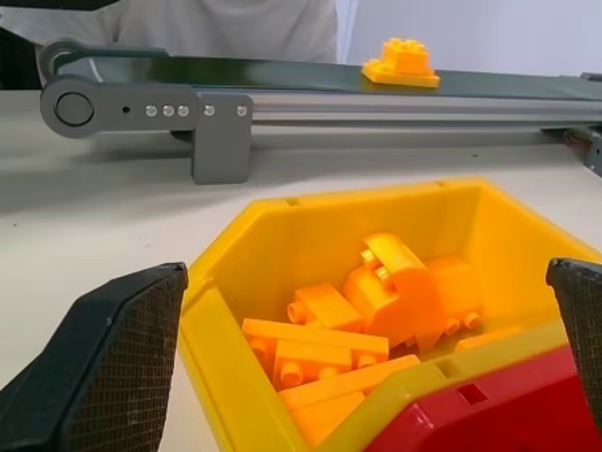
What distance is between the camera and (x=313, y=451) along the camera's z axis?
0.150 metres

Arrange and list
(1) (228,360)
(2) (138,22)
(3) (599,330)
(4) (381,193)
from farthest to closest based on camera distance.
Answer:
(2) (138,22)
(4) (381,193)
(1) (228,360)
(3) (599,330)

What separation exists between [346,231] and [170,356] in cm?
16.9

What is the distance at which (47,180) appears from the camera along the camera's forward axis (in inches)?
15.29

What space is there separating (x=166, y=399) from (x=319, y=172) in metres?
0.389

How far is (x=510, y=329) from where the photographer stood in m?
0.270

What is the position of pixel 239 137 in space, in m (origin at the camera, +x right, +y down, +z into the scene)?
(-0.046, -0.066, 0.405)

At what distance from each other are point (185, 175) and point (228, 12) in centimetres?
46.6

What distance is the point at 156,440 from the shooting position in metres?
0.081

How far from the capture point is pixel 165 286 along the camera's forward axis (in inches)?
3.52

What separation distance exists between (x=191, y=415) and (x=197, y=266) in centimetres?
6.2

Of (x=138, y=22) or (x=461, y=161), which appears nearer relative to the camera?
(x=461, y=161)

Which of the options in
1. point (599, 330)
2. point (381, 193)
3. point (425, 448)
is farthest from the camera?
point (381, 193)

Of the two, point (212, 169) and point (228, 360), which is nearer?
point (228, 360)

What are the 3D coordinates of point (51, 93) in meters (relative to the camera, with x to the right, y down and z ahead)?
(-0.156, -0.083, 0.340)

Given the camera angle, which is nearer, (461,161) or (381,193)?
(381,193)

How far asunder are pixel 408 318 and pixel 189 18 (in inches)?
26.00

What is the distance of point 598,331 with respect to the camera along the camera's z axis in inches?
3.27

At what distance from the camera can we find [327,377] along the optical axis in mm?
210

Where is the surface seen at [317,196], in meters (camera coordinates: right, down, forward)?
(0.008, -0.013, 0.246)

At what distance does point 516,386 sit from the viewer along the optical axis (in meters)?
0.150

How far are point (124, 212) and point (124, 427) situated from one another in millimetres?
310

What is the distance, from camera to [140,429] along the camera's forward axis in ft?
0.244
